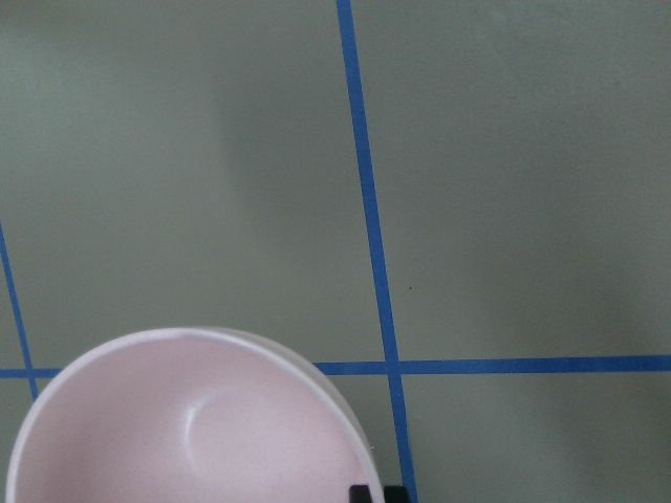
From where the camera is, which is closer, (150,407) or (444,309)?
(150,407)

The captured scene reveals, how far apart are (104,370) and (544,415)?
0.269m

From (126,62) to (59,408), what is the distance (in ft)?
1.058

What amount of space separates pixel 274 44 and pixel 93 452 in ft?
0.937

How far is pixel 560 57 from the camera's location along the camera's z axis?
28.5 cm

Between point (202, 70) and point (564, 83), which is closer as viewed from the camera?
point (564, 83)

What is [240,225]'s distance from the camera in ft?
1.254

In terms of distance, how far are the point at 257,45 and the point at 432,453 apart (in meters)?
0.323

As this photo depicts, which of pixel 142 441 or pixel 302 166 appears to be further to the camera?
pixel 302 166

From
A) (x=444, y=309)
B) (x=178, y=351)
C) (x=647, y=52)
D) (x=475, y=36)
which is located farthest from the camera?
(x=444, y=309)

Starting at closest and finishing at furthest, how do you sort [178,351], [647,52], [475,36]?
1. [178,351]
2. [647,52]
3. [475,36]

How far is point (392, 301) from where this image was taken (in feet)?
1.127

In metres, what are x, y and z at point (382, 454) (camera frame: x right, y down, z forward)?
(0.035, 0.153, 0.362)

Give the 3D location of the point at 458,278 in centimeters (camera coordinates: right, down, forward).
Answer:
(8.2, 1.9, 32.4)

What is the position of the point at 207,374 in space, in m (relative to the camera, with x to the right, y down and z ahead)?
(-0.051, 0.049, 0.192)

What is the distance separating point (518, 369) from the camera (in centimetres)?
31.8

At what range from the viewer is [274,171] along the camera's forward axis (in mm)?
365

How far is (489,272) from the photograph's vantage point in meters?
0.317

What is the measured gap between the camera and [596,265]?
293mm

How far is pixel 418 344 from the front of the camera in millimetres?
341

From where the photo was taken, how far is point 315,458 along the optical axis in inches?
7.49

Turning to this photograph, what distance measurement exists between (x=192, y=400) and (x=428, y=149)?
0.705 feet

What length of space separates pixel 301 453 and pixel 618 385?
0.215 m
